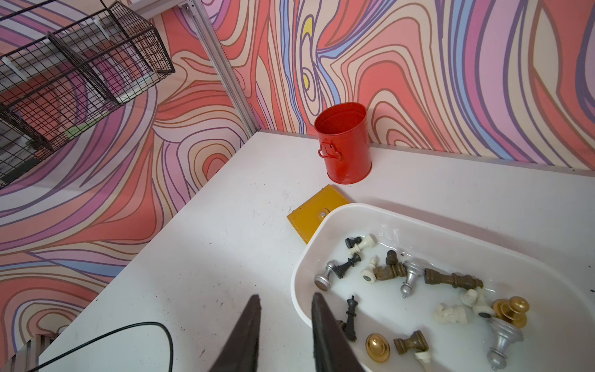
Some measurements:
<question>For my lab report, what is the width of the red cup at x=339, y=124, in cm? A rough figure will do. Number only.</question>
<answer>9</answer>
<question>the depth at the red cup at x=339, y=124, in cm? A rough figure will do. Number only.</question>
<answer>44</answer>
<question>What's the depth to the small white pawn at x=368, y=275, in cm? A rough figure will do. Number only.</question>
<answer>29</answer>
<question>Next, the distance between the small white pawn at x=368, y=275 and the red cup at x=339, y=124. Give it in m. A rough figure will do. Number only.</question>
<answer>0.28</answer>
